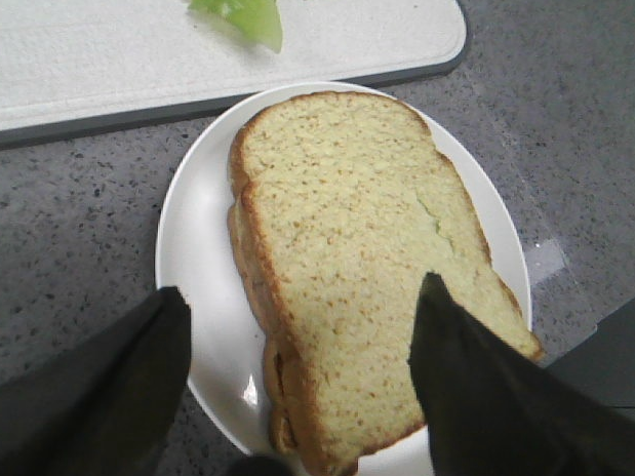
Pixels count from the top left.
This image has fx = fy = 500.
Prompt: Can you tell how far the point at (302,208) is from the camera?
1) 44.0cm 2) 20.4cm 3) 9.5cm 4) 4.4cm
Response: 2

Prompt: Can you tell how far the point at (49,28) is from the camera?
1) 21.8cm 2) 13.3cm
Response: 1

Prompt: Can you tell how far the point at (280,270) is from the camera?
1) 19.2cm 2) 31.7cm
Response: 1

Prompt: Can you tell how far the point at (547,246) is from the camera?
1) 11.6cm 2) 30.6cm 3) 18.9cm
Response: 2

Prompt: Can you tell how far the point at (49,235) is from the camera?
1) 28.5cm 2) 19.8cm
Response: 2

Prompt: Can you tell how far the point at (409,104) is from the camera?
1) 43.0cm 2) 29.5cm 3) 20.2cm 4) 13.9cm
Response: 2

